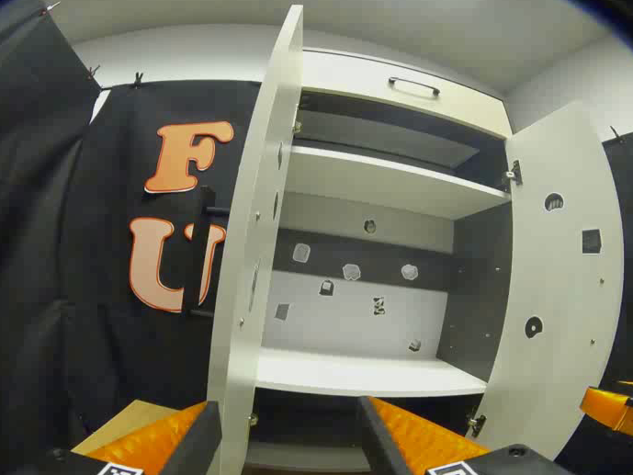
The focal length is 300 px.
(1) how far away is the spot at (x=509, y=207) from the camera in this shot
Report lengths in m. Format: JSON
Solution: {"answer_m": 0.59}
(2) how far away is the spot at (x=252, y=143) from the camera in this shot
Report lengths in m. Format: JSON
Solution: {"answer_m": 0.23}
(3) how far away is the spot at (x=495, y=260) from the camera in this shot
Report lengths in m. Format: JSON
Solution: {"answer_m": 0.61}
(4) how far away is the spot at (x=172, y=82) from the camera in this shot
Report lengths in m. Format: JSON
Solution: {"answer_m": 0.96}
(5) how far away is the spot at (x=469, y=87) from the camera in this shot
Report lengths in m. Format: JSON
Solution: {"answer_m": 0.61}
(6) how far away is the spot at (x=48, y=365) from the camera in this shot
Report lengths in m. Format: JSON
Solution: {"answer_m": 0.54}
